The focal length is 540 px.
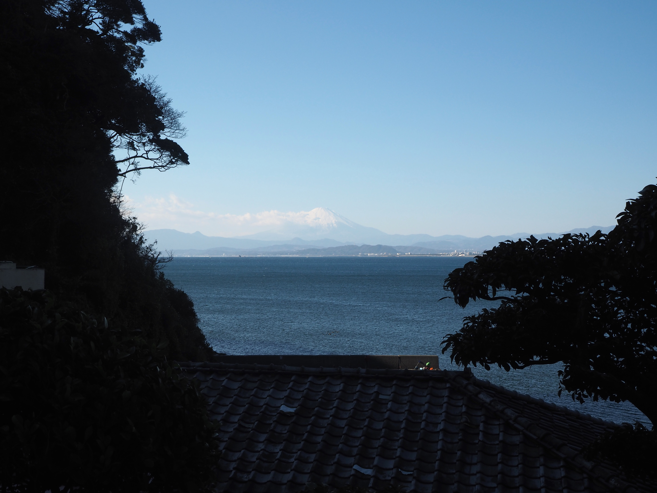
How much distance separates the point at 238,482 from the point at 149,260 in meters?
27.7

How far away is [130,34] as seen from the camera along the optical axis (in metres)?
30.8

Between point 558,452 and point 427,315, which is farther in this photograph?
point 427,315

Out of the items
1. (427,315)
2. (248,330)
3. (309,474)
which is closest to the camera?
(309,474)

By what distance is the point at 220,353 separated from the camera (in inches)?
1566

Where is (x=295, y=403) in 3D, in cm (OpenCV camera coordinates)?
(-59, 277, 964)

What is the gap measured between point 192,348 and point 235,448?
23.0 metres

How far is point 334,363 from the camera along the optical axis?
81.3ft

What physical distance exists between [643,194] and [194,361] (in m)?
26.1

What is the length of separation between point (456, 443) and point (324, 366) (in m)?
16.4

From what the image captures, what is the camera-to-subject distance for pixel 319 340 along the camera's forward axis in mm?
54719

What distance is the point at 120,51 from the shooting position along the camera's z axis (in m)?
29.8

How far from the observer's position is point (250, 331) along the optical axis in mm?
60094

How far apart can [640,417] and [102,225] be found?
3001cm

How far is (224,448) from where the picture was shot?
8.25 metres

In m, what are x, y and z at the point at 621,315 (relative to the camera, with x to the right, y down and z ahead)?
(4.00, 0.94, 7.43)

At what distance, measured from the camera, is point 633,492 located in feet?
23.5

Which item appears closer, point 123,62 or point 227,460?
point 227,460

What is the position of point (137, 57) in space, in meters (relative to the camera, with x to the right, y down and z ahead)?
(-10.88, -10.72, 30.97)

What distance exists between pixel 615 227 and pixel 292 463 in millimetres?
5346

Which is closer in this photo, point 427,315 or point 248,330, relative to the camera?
point 248,330

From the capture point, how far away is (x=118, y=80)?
29.0 m

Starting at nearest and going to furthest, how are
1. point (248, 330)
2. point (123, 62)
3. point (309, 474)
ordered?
point (309, 474), point (123, 62), point (248, 330)
